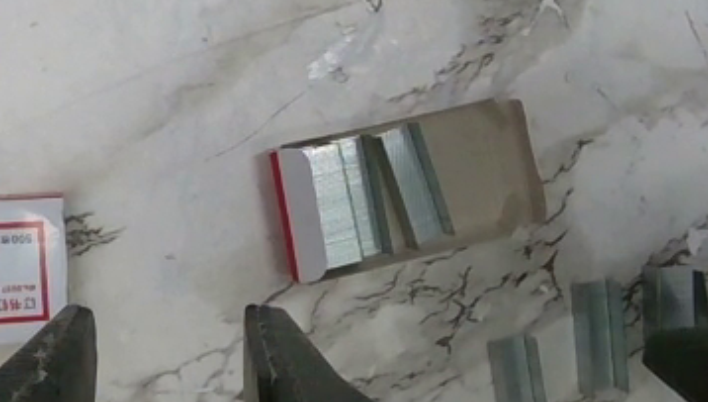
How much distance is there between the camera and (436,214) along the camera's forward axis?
0.256m

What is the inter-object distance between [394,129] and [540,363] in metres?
0.089

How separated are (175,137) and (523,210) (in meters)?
0.106

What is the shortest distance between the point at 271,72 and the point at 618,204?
12.0 cm

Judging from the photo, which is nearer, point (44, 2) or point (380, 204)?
point (44, 2)

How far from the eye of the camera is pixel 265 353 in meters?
0.116

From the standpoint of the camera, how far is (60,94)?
0.229 metres

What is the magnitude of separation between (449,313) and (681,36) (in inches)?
4.63

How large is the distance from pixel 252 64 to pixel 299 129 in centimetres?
2.4

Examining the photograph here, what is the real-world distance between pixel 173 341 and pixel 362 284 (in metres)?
0.059

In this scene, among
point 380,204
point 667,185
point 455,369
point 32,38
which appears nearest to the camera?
point 32,38

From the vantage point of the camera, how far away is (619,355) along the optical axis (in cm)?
29.0

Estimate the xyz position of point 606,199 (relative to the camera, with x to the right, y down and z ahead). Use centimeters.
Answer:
(7.8, 0.0, 28.7)

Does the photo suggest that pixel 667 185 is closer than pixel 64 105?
No

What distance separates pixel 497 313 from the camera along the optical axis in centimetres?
27.6

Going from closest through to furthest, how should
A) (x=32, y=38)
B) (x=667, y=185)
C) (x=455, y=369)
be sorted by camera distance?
(x=32, y=38), (x=455, y=369), (x=667, y=185)

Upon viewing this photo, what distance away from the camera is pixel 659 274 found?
0.960 feet

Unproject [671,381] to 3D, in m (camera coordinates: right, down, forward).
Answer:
(0.088, 0.051, 0.259)

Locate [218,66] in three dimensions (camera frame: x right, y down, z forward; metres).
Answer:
(-0.039, -0.038, 0.244)

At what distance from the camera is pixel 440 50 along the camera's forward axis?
0.267 m

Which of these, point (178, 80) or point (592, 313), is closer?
point (178, 80)

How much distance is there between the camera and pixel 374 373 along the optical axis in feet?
0.861

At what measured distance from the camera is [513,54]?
27.5cm
